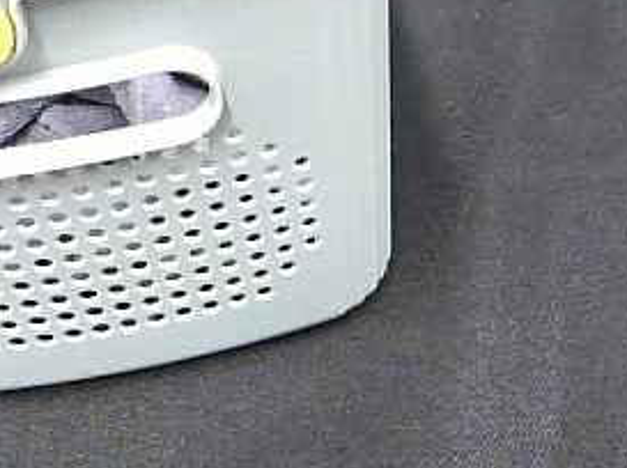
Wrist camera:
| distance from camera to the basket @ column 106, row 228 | 38.5 cm |
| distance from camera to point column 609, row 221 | 48.3 cm |
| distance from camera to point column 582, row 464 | 40.4 cm |
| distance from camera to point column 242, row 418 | 43.2 cm |
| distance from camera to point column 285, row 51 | 34.9 cm |
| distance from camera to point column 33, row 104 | 35.7 cm |
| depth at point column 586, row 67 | 55.1 cm |
